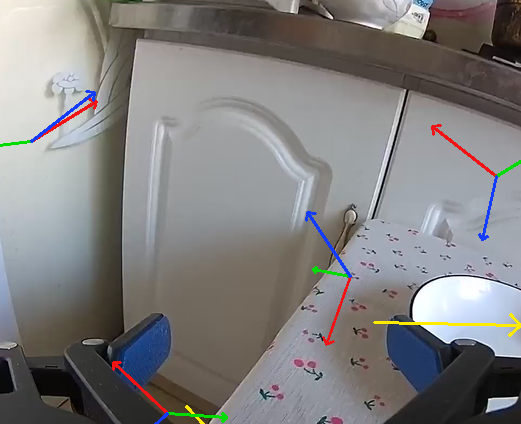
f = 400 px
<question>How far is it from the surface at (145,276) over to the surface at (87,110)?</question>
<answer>That's roughly 270 millimeters.</answer>
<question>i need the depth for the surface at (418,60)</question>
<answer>Around 325 millimeters.</answer>
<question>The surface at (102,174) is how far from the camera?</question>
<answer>Roughly 621 millimeters from the viewpoint.</answer>
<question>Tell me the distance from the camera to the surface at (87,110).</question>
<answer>552 millimeters.</answer>
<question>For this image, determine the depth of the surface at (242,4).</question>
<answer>About 413 millimeters.</answer>
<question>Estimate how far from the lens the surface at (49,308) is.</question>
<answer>600 millimeters, roughly.</answer>
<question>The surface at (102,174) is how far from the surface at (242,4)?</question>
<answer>About 359 millimeters apart.</answer>
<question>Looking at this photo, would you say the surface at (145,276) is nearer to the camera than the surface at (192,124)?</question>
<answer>No.</answer>
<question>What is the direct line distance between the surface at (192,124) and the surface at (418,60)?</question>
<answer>My estimate is 274 millimeters.</answer>
